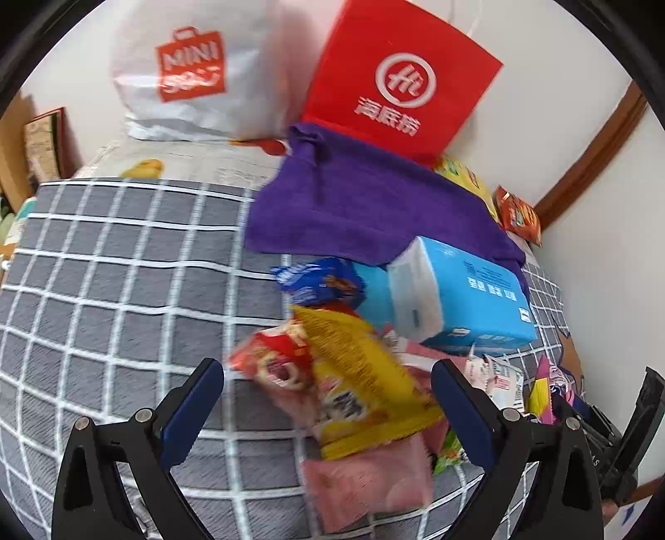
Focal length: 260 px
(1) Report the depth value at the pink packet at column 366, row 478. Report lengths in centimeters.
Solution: 11.1 cm.
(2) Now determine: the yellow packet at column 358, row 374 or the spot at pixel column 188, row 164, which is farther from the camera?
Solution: The spot at pixel column 188, row 164.
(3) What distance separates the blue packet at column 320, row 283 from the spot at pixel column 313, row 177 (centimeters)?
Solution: 11.2 cm.
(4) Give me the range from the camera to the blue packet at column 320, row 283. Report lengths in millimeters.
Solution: 178 mm.
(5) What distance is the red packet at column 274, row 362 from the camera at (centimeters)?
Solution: 14.4 cm.
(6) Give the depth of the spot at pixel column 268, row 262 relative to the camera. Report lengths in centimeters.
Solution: 20.0 cm.
